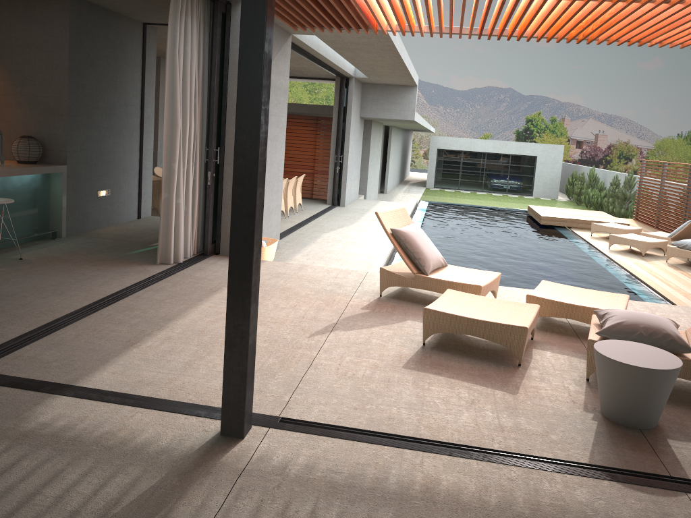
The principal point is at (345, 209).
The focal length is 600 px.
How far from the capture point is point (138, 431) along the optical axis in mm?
2955

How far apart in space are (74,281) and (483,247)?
7266 millimetres

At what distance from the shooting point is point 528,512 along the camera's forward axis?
2528 millimetres

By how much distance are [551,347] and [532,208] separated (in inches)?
460

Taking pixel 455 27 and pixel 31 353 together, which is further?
pixel 455 27

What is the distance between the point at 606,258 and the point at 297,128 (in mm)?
11691

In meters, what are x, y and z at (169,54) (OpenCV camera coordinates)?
(-1.82, -1.60, 6.18)

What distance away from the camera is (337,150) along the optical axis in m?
15.1

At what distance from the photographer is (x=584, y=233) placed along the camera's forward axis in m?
13.7

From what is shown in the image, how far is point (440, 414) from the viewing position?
3416 millimetres

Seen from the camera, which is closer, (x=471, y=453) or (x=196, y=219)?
(x=471, y=453)

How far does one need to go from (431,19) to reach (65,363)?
15.7 feet

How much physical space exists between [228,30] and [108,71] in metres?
2.23

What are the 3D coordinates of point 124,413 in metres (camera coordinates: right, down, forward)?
(-1.16, 1.07, 3.12)

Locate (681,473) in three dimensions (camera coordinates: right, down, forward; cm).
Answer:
(167, 132, 297)

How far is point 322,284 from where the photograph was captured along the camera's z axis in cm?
615

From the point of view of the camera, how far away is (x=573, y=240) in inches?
490

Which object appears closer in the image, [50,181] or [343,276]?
[343,276]

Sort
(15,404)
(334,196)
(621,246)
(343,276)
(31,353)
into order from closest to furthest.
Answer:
1. (15,404)
2. (31,353)
3. (343,276)
4. (621,246)
5. (334,196)

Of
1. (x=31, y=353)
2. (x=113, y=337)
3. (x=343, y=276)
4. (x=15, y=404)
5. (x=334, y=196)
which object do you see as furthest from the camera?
(x=334, y=196)

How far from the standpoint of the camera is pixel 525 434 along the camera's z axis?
10.7ft

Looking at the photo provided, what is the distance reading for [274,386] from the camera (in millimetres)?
3624

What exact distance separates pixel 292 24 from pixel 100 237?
11.9 ft
